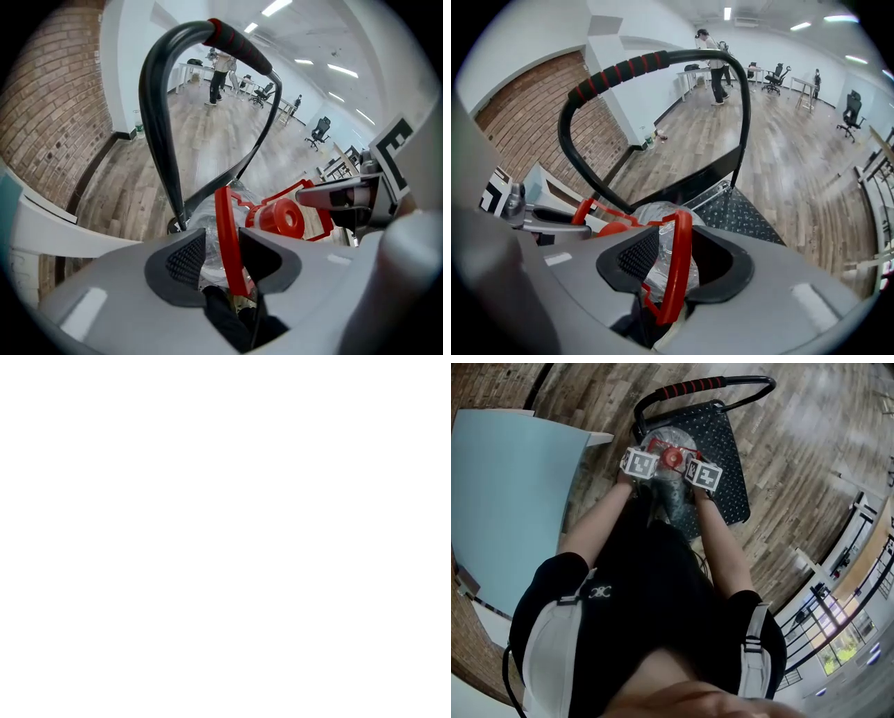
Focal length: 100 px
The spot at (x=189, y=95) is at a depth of 209.3 cm.
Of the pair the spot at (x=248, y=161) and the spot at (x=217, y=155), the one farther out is the spot at (x=217, y=155).
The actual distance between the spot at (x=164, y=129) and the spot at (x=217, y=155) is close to 105.2 cm.
